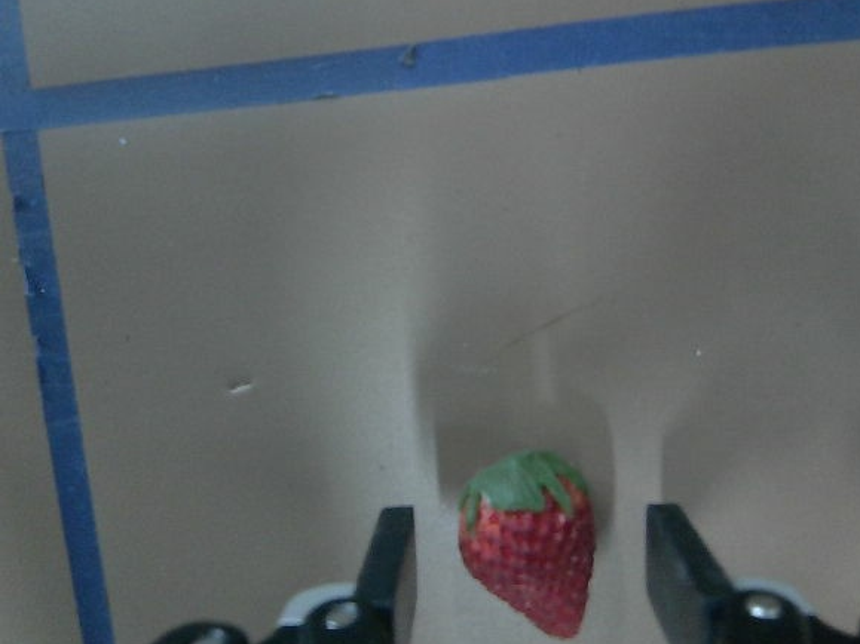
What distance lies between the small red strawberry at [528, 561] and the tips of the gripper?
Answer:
Close to 0.017 m.
